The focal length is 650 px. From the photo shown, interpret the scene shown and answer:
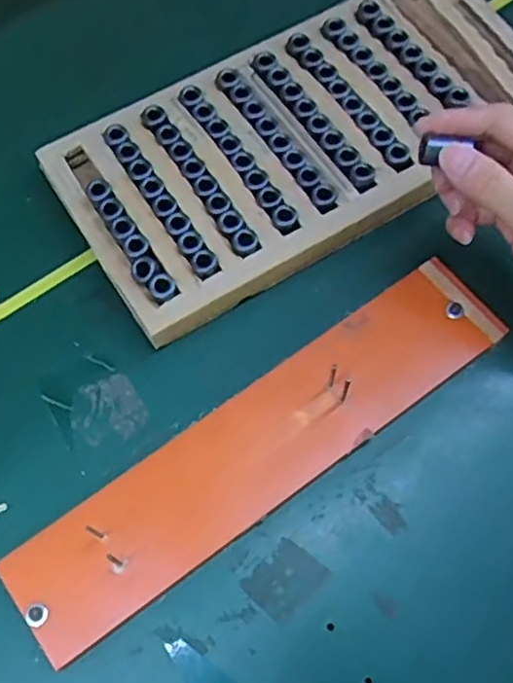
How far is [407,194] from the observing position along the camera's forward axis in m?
0.446

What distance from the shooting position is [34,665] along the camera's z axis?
0.353m

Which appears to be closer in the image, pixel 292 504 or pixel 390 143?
pixel 292 504

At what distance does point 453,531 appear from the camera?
38.8 cm

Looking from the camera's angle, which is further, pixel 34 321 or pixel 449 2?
pixel 449 2

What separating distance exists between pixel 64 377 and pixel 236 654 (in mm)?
206

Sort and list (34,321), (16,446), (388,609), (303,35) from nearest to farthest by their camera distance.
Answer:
(388,609)
(16,446)
(34,321)
(303,35)

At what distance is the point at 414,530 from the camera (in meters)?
0.388

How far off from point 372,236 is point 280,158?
8.4 cm

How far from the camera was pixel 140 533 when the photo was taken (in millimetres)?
373

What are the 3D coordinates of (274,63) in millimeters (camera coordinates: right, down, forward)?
(13, -204, 506)

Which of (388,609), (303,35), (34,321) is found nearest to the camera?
(388,609)

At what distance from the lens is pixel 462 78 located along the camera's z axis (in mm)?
527

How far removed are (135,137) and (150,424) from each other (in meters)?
0.210

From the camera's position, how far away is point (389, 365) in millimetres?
427

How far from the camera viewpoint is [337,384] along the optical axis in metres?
0.412

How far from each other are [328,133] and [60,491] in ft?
1.004

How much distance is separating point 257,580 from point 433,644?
0.106 metres

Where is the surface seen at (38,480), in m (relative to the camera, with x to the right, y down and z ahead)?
(-0.136, 0.086, 0.396)

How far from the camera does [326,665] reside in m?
0.354

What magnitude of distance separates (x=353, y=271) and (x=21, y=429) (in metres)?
0.248

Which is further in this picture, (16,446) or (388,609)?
(16,446)

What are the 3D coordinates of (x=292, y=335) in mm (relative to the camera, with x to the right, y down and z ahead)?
(25, -3, 452)
